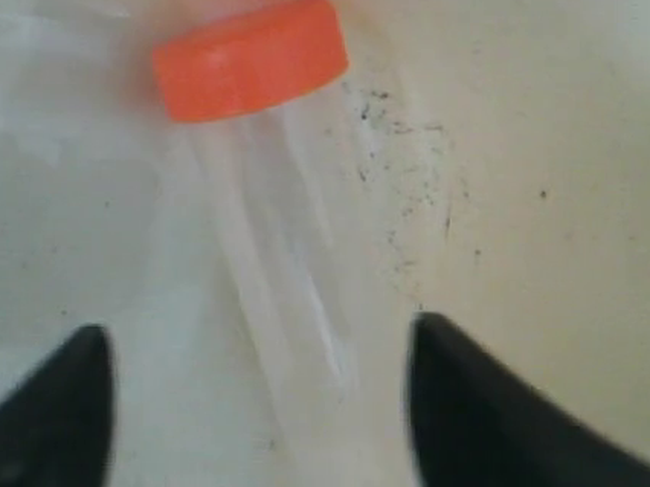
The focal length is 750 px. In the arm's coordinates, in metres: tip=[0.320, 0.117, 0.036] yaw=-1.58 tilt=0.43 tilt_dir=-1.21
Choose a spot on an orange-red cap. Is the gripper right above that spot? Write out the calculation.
Orange-red cap: pixel (243, 64)
Spot straight below the gripper: (181, 293)
Gap right in the image ≈ 0.004 m
Gap up in the image ≈ 0.048 m
Image right, in the arm's axes = (cos(yaw), sin(yaw)) = (cos(-1.58), sin(-1.58)) = (-0.009, -1.000)
Image up, in the arm's axes = (-sin(yaw), cos(yaw)) = (1.000, -0.009)
Move = gap right × image right + gap up × image up = 0.004 × (-0.009, -1.000) + 0.048 × (1.000, -0.009) = (0.048, -0.004) m
Goal = tip + move = (0.320, 0.117) + (0.048, -0.004) = (0.368, 0.113) m
Distance to move = √(0.048² + (-0.004)²) = 0.048 m
Lined up (within 0.02 m)? 0.048 ≥ 0.02, so no
